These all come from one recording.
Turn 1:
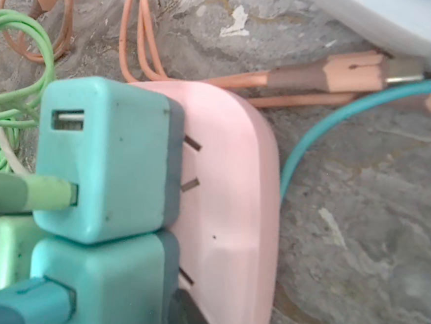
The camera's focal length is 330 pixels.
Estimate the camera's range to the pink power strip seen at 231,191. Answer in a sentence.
The distance from the camera to the pink power strip seen at 231,191 is 11.4 centimetres.
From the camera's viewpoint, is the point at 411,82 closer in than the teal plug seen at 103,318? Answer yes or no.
No.
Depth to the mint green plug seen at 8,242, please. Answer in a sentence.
Measured from the camera, the mint green plug seen at 8,242 is 8.8 centimetres away.
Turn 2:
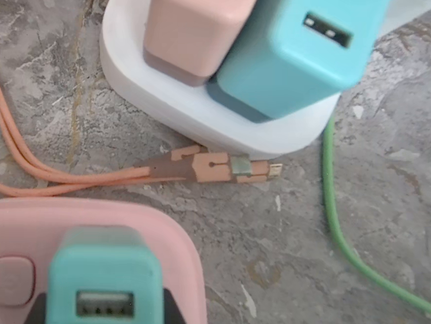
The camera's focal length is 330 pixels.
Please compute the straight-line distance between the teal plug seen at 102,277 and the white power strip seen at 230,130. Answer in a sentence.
Taking depth into account, the teal plug seen at 102,277 and the white power strip seen at 230,130 are 7.8 centimetres apart.
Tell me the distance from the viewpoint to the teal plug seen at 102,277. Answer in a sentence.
The teal plug seen at 102,277 sits 6.9 centimetres from the camera.
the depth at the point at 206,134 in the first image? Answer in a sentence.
The estimated depth of the point at 206,134 in the first image from the camera is 11.7 centimetres.
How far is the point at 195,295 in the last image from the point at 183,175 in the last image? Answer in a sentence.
The point at 195,295 in the last image and the point at 183,175 in the last image sit about 4.1 centimetres from each other.
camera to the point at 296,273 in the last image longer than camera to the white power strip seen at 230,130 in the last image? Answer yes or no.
Yes.
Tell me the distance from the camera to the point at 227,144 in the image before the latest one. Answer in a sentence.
The distance from the camera to the point at 227,144 in the image before the latest one is 11.5 centimetres.
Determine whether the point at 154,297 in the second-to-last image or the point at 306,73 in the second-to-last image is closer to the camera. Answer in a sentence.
Looking at the point at 154,297 in the second-to-last image and the point at 306,73 in the second-to-last image, what sits nearer the lens is the point at 154,297 in the second-to-last image.
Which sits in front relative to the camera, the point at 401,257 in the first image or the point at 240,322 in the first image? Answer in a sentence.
Comparing the point at 401,257 in the first image and the point at 240,322 in the first image, the smaller distance from the camera belongs to the point at 240,322 in the first image.
